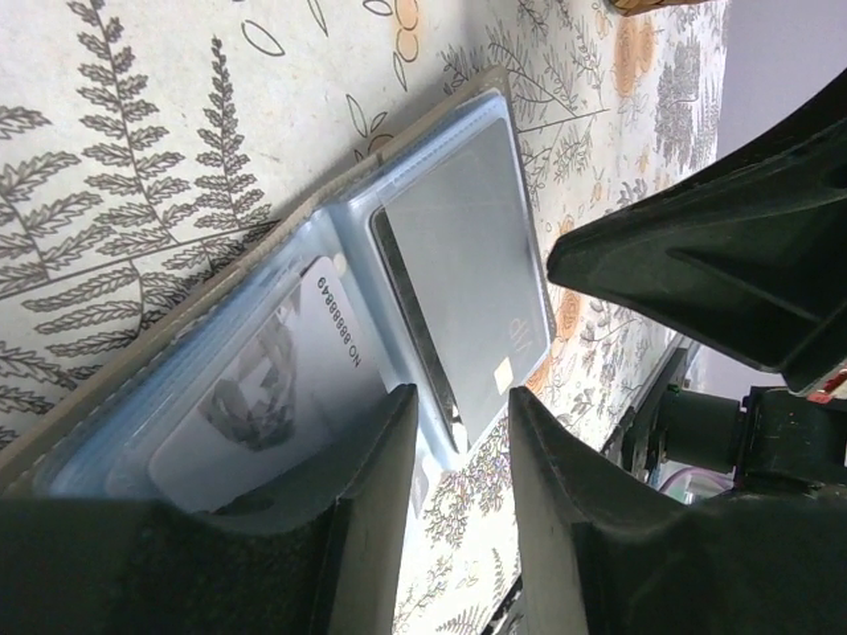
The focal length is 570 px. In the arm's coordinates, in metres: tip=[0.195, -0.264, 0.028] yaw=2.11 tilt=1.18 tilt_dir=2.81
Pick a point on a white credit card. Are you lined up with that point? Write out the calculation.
White credit card: pixel (298, 389)
Spot straight below the gripper: (437, 389)
Offset right in the image ≈ -0.047 m
Offset up in the image ≈ 0.014 m
Image right, in the arm's axes = (cos(yaw), sin(yaw)) = (cos(2.11), sin(2.11)) = (-0.513, 0.858)
Image up, in the arm's axes = (-sin(yaw), cos(yaw)) = (-0.858, -0.513)
Move = offset right × image right + offset up × image up = -0.047 × (-0.513, 0.858) + 0.014 × (-0.858, -0.513) = (0.012, -0.048) m
New position = tip + move = (0.195, -0.264) + (0.012, -0.048) = (0.207, -0.312) m
Distance to move = √(0.012² + (-0.048)²) = 0.049 m
Lined up (within 0.02 m)? 0.049 ≥ 0.02, so no
